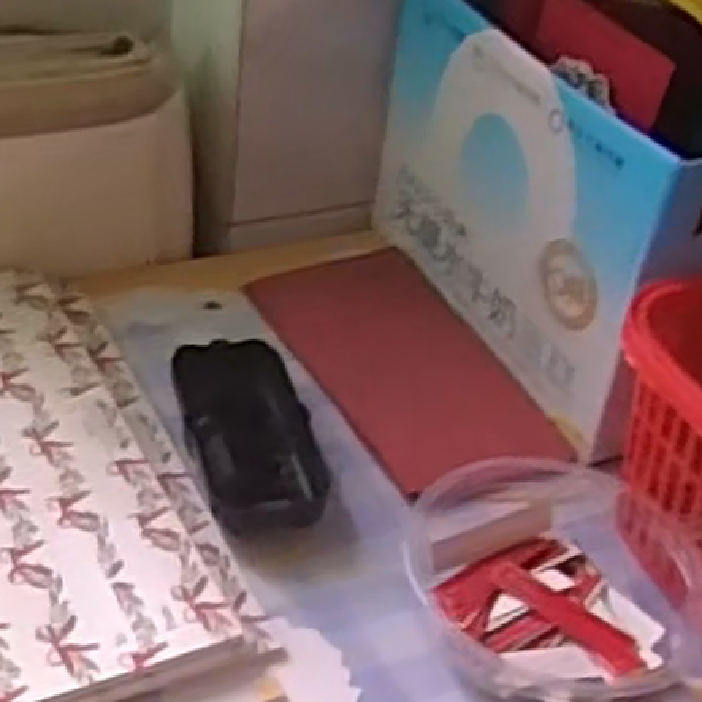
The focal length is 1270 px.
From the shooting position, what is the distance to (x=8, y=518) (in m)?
0.499

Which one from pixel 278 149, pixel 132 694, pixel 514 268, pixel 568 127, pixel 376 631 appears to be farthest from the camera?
pixel 278 149

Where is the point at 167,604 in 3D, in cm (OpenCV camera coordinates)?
(-6.9, 9.5, 47.3)

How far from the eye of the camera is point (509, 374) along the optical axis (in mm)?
633

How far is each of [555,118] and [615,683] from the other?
239 millimetres

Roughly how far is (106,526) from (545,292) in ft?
0.751

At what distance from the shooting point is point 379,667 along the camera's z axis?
1.579ft

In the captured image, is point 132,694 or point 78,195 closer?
point 132,694

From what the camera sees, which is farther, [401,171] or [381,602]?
[401,171]

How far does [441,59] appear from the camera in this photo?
0.630 metres

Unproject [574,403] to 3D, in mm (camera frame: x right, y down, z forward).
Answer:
(103, 24, 588)

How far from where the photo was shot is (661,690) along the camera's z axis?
484mm

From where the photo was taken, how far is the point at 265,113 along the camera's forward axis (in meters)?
0.661

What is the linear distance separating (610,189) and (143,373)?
232mm

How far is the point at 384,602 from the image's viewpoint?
1.656ft

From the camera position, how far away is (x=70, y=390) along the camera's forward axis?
565 millimetres

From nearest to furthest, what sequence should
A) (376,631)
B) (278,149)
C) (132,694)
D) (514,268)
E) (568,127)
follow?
1. (132,694)
2. (376,631)
3. (568,127)
4. (514,268)
5. (278,149)

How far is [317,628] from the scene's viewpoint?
493mm

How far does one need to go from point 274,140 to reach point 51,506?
9.94 inches

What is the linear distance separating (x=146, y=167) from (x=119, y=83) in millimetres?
45

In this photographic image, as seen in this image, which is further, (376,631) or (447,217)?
(447,217)

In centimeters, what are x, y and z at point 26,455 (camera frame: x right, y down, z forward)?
(-13.6, 4.4, 52.7)

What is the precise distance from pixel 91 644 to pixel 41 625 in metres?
0.021
